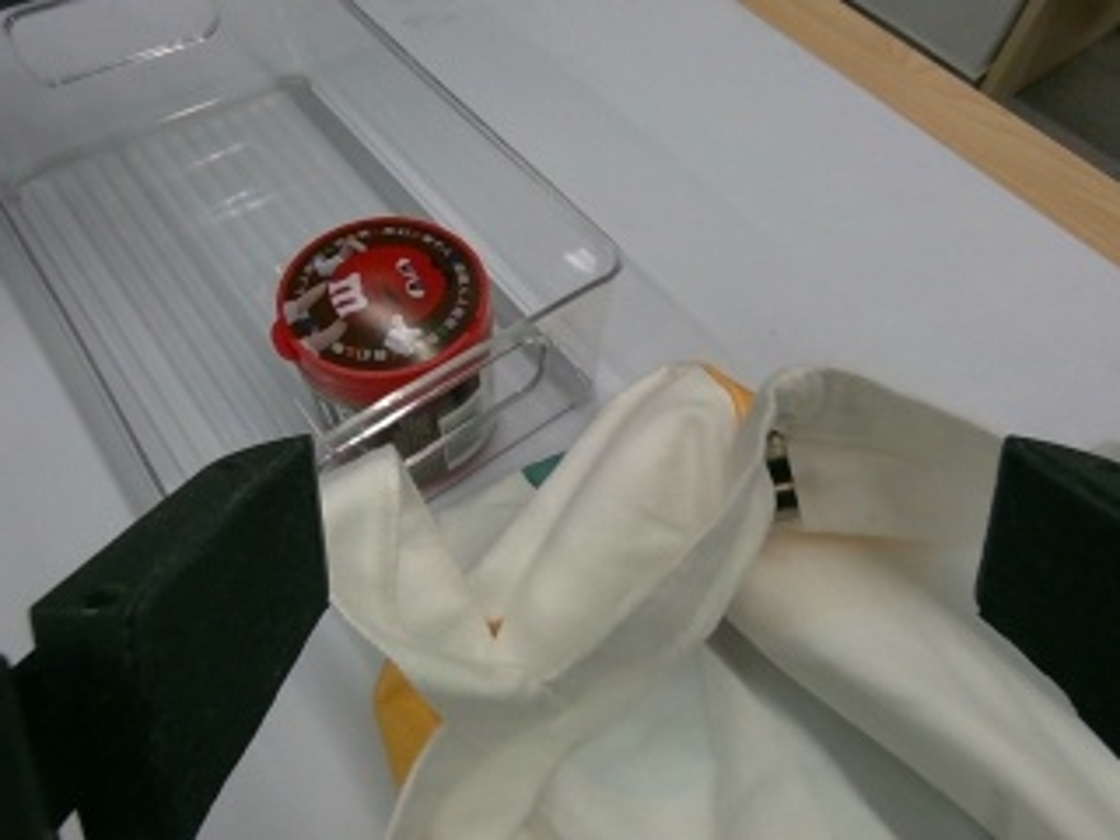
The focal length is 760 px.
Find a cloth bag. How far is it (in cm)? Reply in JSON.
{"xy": [684, 656], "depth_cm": 21.6}
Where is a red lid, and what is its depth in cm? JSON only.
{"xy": [383, 288], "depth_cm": 23.0}
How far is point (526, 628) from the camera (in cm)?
21.7
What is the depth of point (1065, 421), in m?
0.325
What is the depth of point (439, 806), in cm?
18.9
